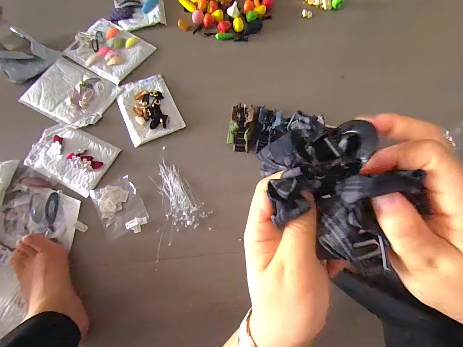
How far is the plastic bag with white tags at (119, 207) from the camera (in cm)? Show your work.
Edge pixels: (117, 179), (139, 232)
Actual size ≈ 11.8 cm
Size in the image = √((139 − 117)² + (232 − 179)²) = 57 px
Focal length ≈ 230 px
Depth = focal length × actual size / size in the image = 230 × 11.8 / 57 = 47.6 cm
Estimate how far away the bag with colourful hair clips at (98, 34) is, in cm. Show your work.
Edge pixels: (77, 33), (137, 67)
Actual size ≈ 18.3 cm
Size in the image = √((137 − 77)² + (67 − 33)²) = 69 px
Depth = focal length × actual size / size in the image = 230 × 18.3 / 69 = 61.0 cm
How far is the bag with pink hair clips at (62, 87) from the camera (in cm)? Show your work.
Edge pixels: (19, 100), (122, 88)
Actual size ≈ 25.6 cm
Size in the image = √((122 − 19)² + (100 − 88)²) = 104 px
Depth = focal length × actual size / size in the image = 230 × 25.6 / 104 = 56.6 cm
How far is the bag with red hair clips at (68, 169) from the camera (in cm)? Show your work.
Edge pixels: (39, 139), (104, 174)
Actual size ≈ 16.2 cm
Size in the image = √((104 − 39)² + (174 − 139)²) = 74 px
Depth = focal length × actual size / size in the image = 230 × 16.2 / 74 = 50.4 cm
